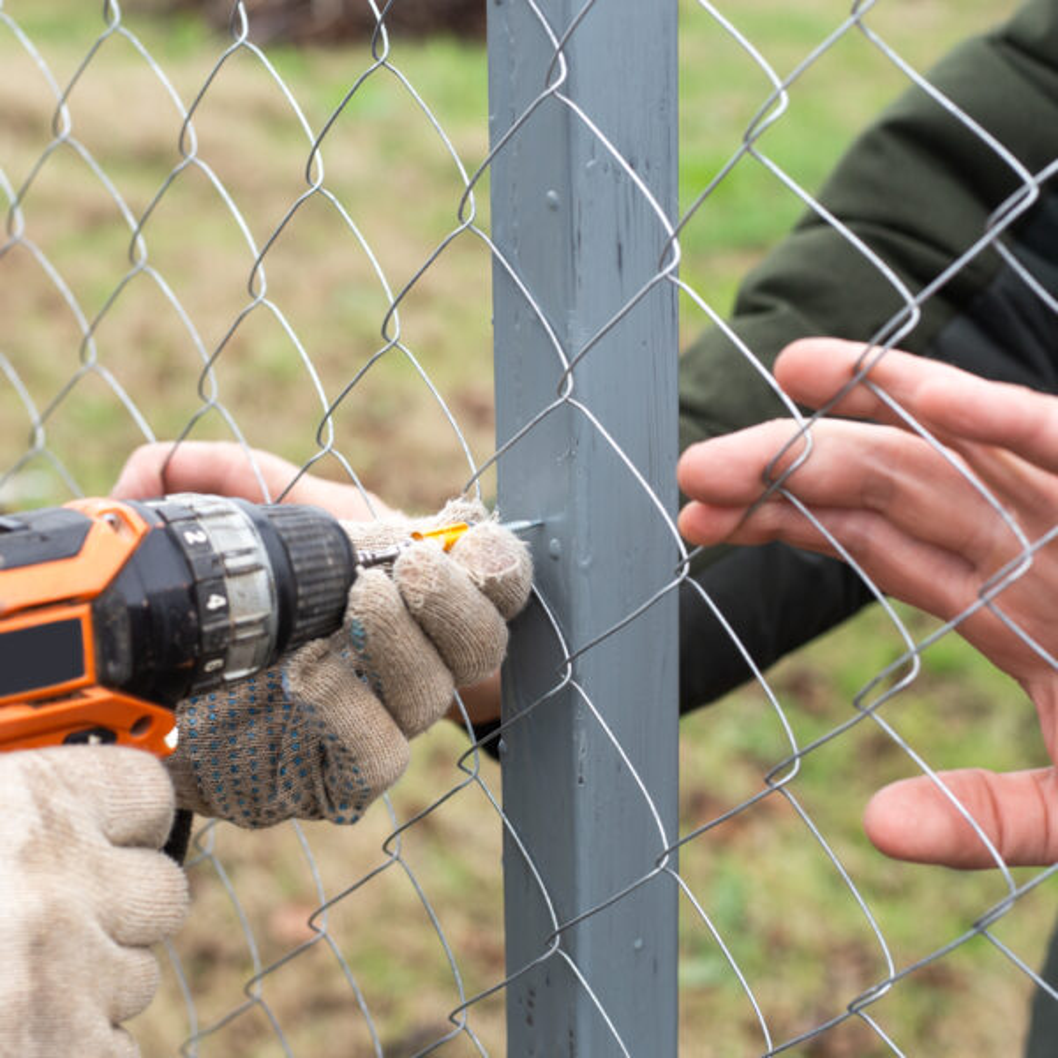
Query: Width across the black drill chuck, please. (in inches) Tell me briefly.
Result: Around 2.1 in, I'd say.
